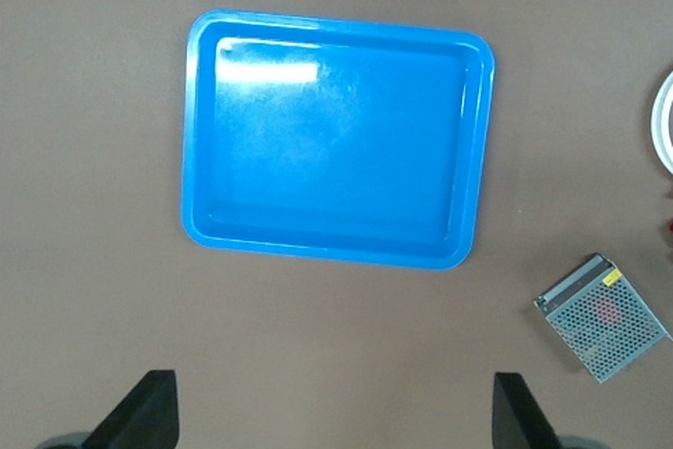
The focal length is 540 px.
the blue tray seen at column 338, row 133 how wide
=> 33.1 cm
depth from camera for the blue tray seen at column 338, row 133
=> 62.1 cm
